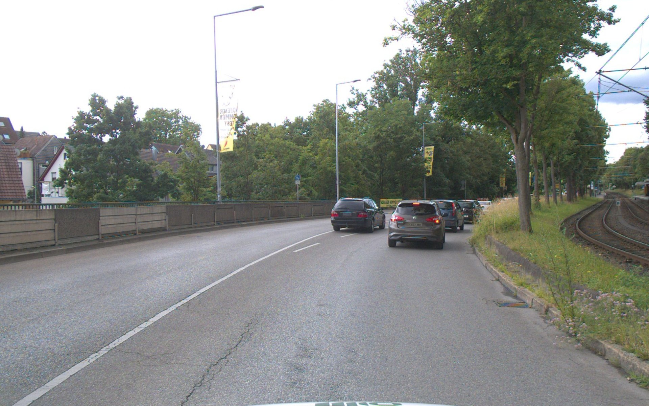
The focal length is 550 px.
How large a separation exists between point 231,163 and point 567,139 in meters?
35.2

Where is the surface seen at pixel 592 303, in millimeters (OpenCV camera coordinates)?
(3081, 1160, 6403)

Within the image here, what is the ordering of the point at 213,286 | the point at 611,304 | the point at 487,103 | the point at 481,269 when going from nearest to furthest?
the point at 611,304 < the point at 213,286 < the point at 481,269 < the point at 487,103

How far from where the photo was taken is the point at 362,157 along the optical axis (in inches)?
2346

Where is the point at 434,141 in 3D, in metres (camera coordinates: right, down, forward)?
(14.24, -7.51, 73.99)

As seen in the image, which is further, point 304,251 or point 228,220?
point 228,220

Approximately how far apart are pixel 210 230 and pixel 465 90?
11.4 metres

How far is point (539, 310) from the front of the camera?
8.21 metres

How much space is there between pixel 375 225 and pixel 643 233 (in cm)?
1177

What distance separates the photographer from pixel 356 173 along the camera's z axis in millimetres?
58919

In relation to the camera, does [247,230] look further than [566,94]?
No

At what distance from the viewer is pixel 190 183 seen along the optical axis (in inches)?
1532

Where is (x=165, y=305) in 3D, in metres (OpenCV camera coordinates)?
(-2.29, 1.41, 7.63)

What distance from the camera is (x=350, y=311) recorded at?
7711mm

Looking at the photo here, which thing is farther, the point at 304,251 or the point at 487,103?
the point at 487,103

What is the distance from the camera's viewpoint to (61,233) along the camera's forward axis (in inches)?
554

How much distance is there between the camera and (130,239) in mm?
16646

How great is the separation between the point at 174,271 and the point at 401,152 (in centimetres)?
5870

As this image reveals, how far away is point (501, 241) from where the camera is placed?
15.2m

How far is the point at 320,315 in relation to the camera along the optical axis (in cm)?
739

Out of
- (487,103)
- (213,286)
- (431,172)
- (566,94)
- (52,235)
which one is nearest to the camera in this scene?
(213,286)

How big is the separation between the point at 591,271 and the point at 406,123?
193ft

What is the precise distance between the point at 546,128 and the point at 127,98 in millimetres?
34071
